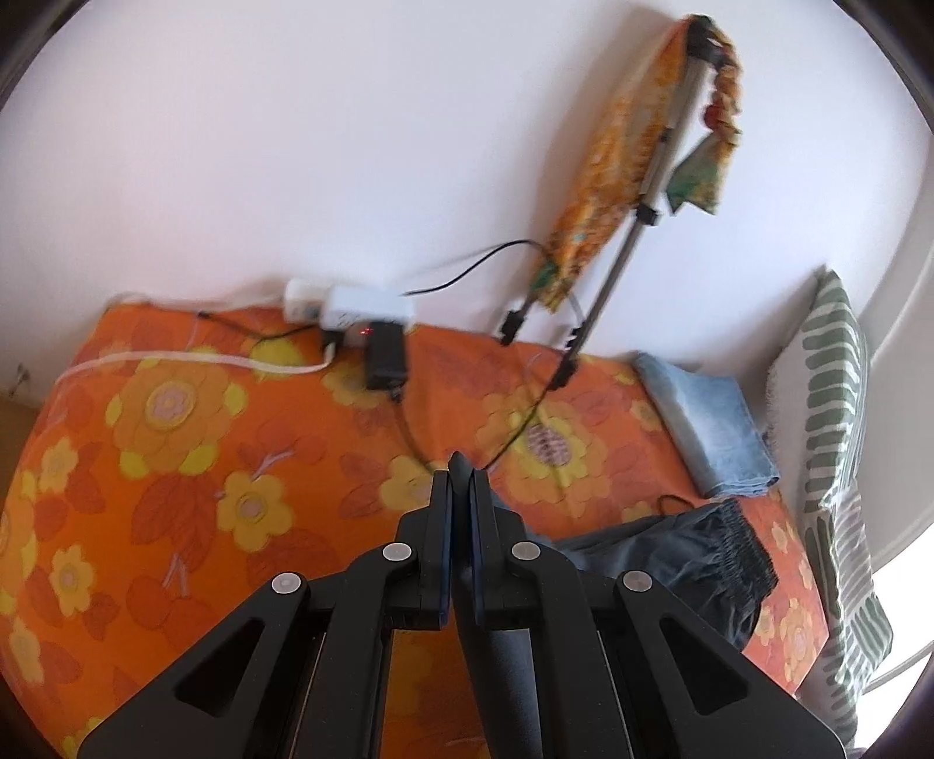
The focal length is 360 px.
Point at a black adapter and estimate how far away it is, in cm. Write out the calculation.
Pixel: (386, 350)
Endpoints: (385, 321), (385, 391)
Size in the image = 391 - 321 = 70 px
Actual size ≈ 6.9 cm
Depth = focal length · actual size / size in the image = 360 · 6.9 / 70 = 35.5 cm
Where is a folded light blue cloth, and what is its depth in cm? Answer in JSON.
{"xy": [712, 420], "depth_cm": 48.3}
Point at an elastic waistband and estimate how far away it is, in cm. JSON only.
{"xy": [735, 543], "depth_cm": 28.6}
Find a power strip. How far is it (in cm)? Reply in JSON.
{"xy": [350, 303], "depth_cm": 33.2}
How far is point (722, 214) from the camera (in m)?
0.37
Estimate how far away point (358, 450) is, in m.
0.30
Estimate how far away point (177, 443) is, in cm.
24.2
